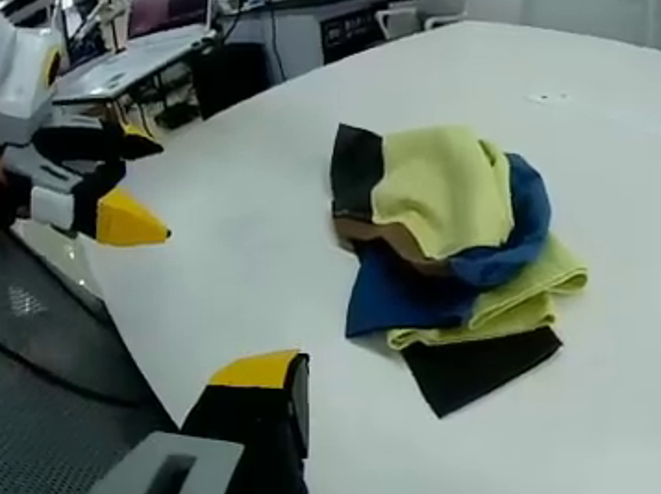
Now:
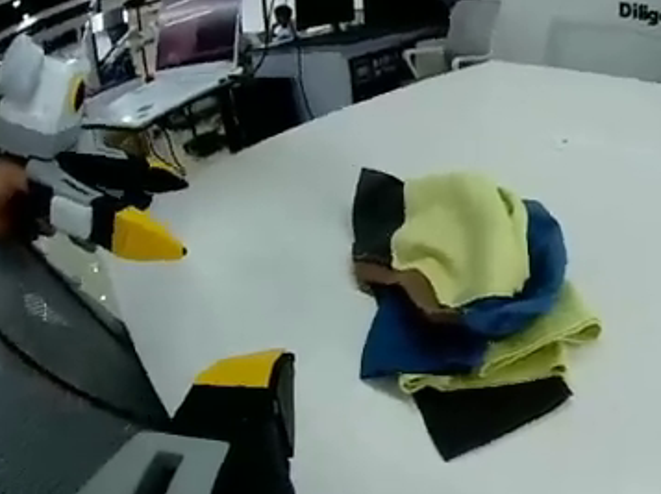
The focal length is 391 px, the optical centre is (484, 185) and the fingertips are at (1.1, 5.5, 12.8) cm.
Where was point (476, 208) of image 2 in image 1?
[458, 160]
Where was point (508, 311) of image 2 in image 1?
[495, 261]
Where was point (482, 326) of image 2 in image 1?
[471, 276]
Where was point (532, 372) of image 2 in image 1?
[521, 324]
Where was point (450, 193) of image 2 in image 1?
[431, 146]
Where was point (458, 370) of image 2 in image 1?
[447, 323]
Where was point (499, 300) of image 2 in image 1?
[486, 249]
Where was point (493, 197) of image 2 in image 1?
[475, 149]
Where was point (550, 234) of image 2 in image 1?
[533, 185]
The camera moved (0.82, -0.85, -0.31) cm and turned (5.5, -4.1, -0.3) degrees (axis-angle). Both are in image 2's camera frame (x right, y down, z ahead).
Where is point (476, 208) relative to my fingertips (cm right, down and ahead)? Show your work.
Same point in image 1: (458, 160)
Lens distortion: small
With the camera's turn undone = (458, 160) rotated by (-5.5, 4.1, 0.3) degrees = (486, 198)
Disparity in x = 486 - 476 = 10 px
Pixels from centre = 486 - 484 = 2 px
Depth = (focal length × move right - pixels from centre × move ahead) / disparity = (391 × 0.82 - 2 × (-0.31)) / 10 = (320.62 - (-0.62)) / 10 = 321.24 / 10 = 32.1 cm
Right of the camera = (x - centre x) × depth / focal length = (476 - 484) × 32.1 / 391 = -0.7 cm
Down from the camera = (y - centre y) × depth / focal length = (208 - 185) × 32.1 / 391 = 1.9 cm
From the fingertips = (right, down, depth) - fingertips = (-0.7, 1.9, 32.1) - (1.1, 5.5, 12.8) = (-1.8, -3.6, 19.3) cm
If I closed now, would that point be between the fingertips? no
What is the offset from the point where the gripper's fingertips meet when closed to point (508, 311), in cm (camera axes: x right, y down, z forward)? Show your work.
Same point in image 1: (495, 261)
Lens distortion: small
With the camera's turn undone = (495, 261) rotated by (-5.5, 4.1, 0.3) degrees = (523, 301)
Disparity in x = 523 - 508 = 15 px
Pixels from centre = 523 - 484 = 39 px
Depth = (focal length × move right - pixels from centre × move ahead) / disparity = (391 × 0.82 - 39 × (-0.31)) / 15 = (320.62 - (-12.09)) / 15 = 332.71 / 15 = 22.2 cm
Right of the camera ≈ 1.4 cm
Down from the camera ≈ 7.5 cm
From the fingertips = (right, down, depth) - fingertips = (1.4, 7.5, 22.2) - (1.1, 5.5, 12.8) = (0.3, 2.0, 9.4) cm
If I closed now, would that point be between the fingertips? no
